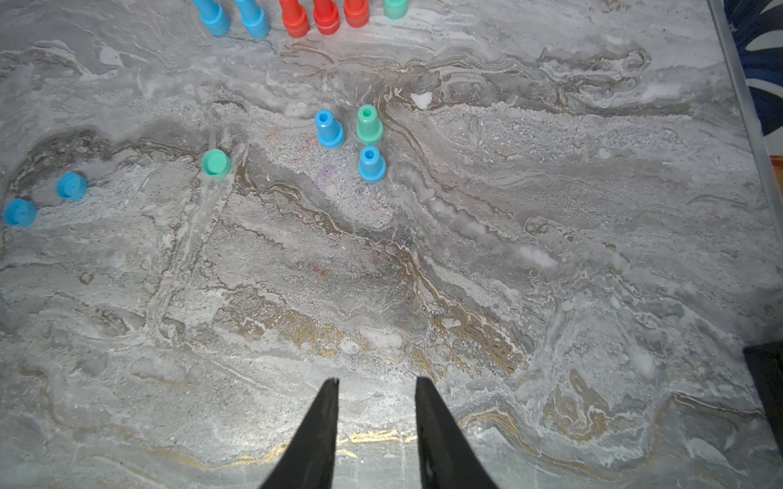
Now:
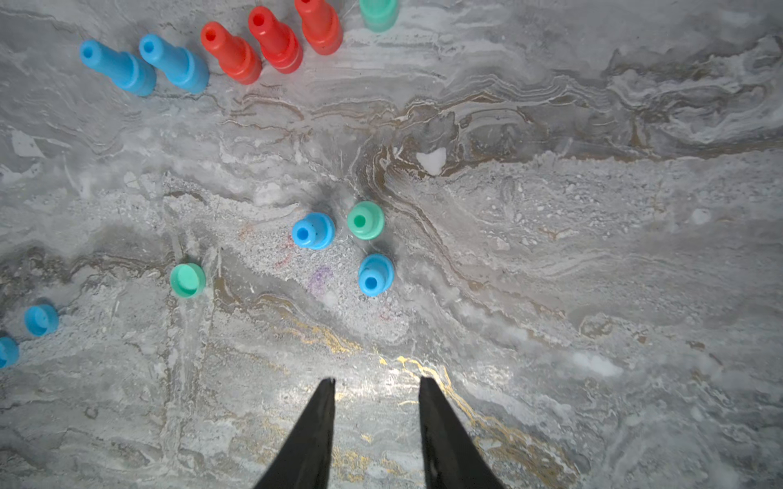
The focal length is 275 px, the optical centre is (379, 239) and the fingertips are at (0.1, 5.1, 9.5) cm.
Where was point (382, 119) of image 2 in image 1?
[389, 69]
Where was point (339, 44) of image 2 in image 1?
[366, 22]
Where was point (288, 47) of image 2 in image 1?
[332, 14]
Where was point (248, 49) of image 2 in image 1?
[304, 12]
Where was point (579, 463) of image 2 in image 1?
[525, 344]
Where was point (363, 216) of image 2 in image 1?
[368, 121]
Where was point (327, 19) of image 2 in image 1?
[361, 1]
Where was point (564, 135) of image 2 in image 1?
[512, 93]
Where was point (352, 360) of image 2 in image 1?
[342, 241]
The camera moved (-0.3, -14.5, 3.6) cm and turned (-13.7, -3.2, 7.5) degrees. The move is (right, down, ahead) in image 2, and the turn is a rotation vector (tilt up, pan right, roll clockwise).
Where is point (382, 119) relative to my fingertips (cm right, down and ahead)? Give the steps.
Match in image 1: (389, 69)
Lens distortion: small, but non-square pixels can throw off triangulation
Estimated depth ≈ 20.2 cm
Right of the camera ≈ 0.2 cm
Down from the camera ≈ -8.2 cm
From the fingertips = (right, down, depth) - fingertips = (0.2, -8.2, 20.2) - (0.1, 5.1, 9.5) = (0.1, -13.3, 10.7) cm
Is that point where the fingertips would close? no
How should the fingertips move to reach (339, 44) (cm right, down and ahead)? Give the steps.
Match in image 1: (366, 22)
Lens distortion: small, but non-square pixels can throw off triangulation
Estimated depth ≈ 20.0 cm
Right of the camera ≈ -2.9 cm
Down from the camera ≈ -13.2 cm
From the fingertips = (right, down, depth) - fingertips = (-2.9, -13.2, 20.0) - (0.1, 5.1, 9.5) = (-3.0, -18.3, 10.5) cm
Is that point where the fingertips would close? no
